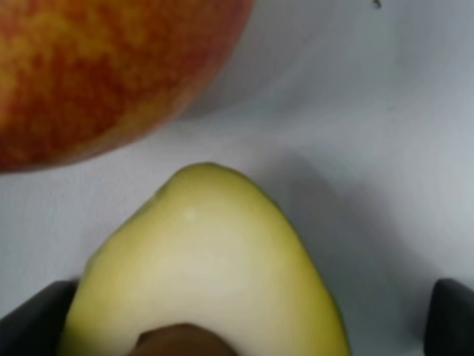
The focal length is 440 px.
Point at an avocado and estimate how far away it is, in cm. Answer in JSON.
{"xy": [215, 274], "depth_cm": 9.2}
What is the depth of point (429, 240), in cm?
12.6
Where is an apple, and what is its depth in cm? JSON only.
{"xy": [95, 67], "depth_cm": 4.7}
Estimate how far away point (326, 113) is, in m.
0.120
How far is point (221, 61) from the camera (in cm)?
6.8
